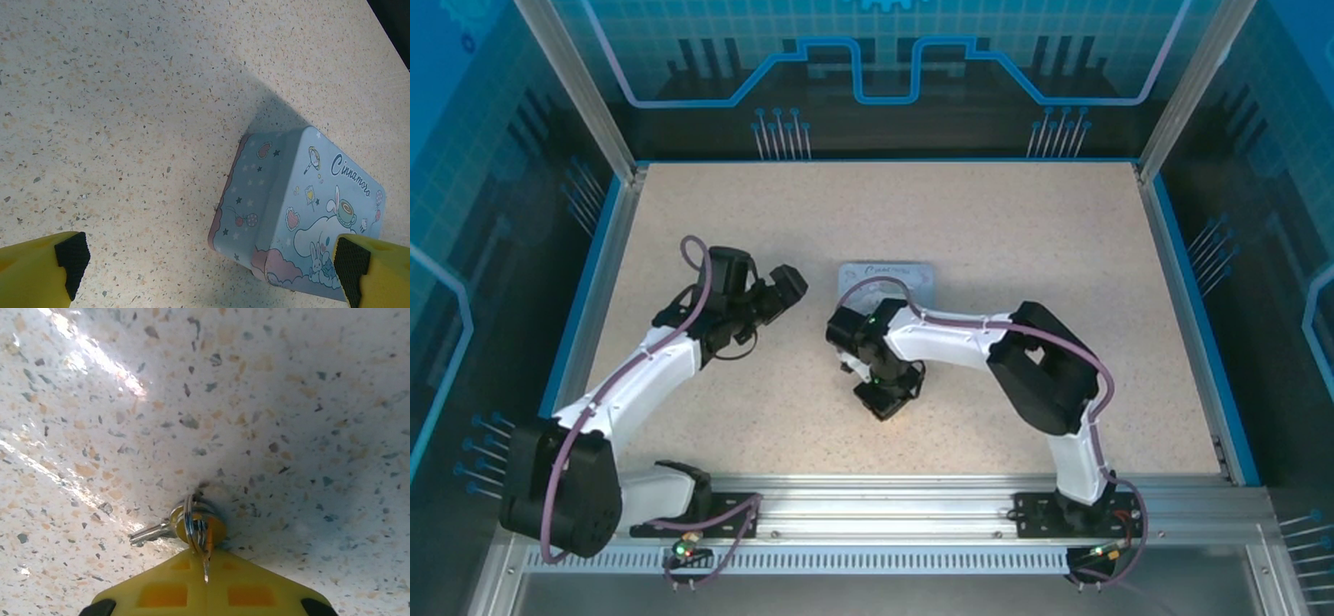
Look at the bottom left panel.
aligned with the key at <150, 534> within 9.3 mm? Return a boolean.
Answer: False
